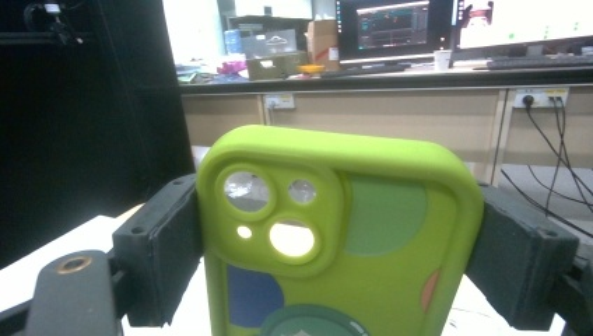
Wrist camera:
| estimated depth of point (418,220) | 7 centimeters |
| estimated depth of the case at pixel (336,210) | 7 centimeters |
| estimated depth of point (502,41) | 156 centimeters |
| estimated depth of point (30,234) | 110 centimeters |
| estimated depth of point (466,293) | 34 centimeters |
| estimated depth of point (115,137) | 144 centimeters |
